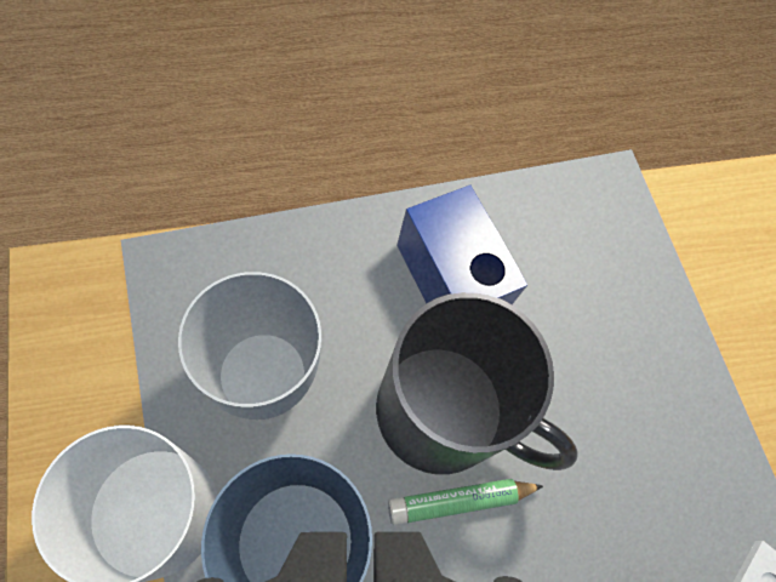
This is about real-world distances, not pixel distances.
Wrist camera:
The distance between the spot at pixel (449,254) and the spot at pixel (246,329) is 147 mm.
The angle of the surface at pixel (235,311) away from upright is 7 degrees.
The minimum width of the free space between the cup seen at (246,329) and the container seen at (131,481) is 30 mm.
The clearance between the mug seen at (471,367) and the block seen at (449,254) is 6 mm.
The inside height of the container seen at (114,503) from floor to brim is 86 mm.
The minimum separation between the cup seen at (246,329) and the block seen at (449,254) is 91 mm.
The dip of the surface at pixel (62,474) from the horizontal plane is 90 degrees.
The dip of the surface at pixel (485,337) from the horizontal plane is 90 degrees.
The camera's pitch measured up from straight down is 22 degrees.
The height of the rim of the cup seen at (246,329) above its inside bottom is 86 mm.
